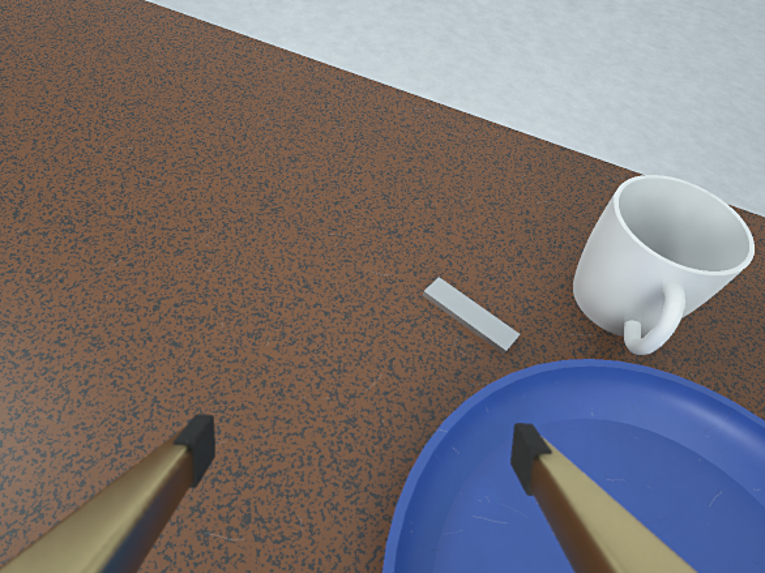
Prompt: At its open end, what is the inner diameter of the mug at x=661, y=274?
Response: Around 8cm.

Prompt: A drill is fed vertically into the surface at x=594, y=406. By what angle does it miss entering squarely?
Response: Around 31 degrees.

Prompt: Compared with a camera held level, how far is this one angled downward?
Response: Around 51 degrees.

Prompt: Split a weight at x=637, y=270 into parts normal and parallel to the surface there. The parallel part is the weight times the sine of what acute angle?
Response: Around 89 degrees.

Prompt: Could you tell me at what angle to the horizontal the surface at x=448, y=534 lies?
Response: Around 1 degree.

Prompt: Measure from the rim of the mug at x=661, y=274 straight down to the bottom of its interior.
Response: Around 8cm.

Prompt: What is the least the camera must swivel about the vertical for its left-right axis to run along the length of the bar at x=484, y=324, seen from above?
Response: Around 40 degrees.

